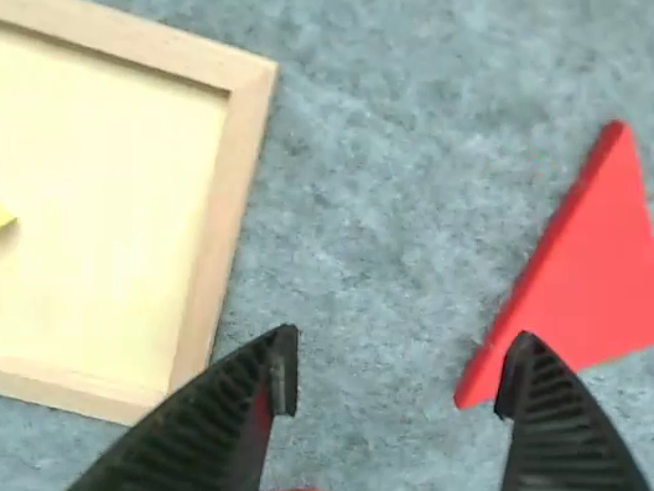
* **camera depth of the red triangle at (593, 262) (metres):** 0.155
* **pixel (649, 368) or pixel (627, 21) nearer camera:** pixel (627, 21)
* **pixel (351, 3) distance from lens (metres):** 0.136
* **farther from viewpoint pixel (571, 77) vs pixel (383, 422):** pixel (383, 422)
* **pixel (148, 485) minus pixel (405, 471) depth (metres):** -0.113
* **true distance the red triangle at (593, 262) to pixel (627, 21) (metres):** 0.062
